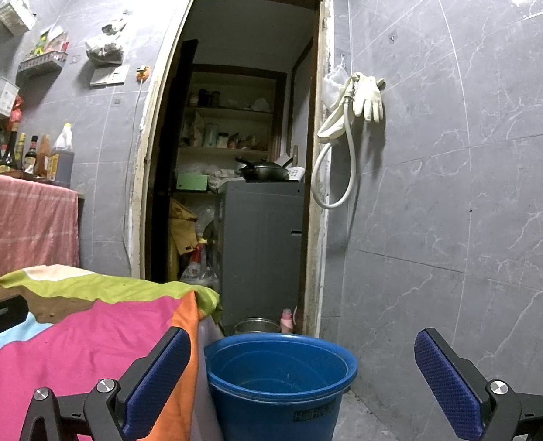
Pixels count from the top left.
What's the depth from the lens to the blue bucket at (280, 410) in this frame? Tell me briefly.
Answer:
The blue bucket at (280, 410) sits 28.3 centimetres from the camera.
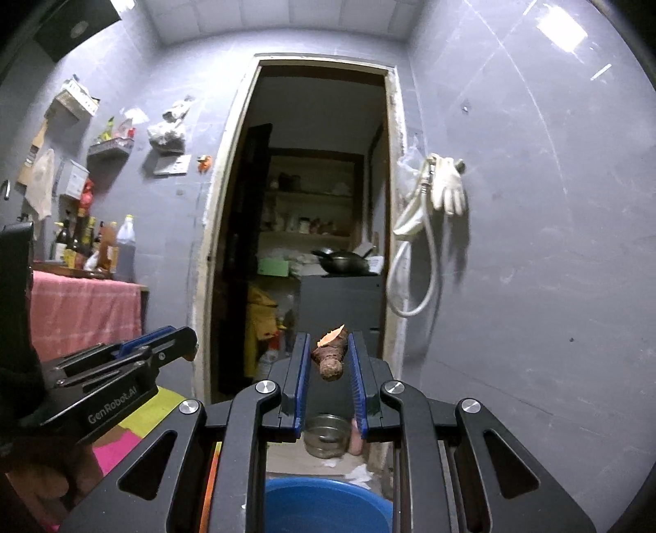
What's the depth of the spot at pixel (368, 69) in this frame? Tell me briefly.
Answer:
The spot at pixel (368, 69) sits 99.6 centimetres from the camera.
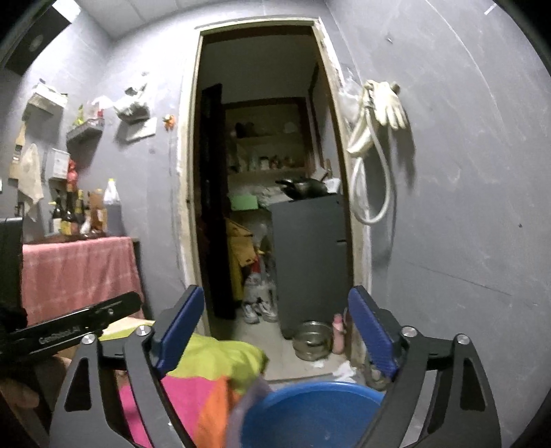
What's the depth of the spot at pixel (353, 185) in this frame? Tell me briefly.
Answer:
The spot at pixel (353, 185) sits 66.7 centimetres from the camera.
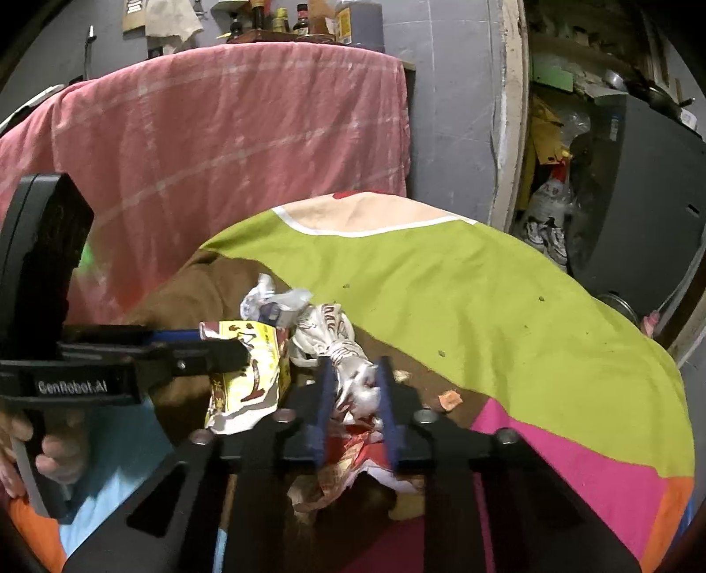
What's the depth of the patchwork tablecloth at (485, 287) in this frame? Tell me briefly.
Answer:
The patchwork tablecloth at (485, 287) sits 20.1 centimetres from the camera.
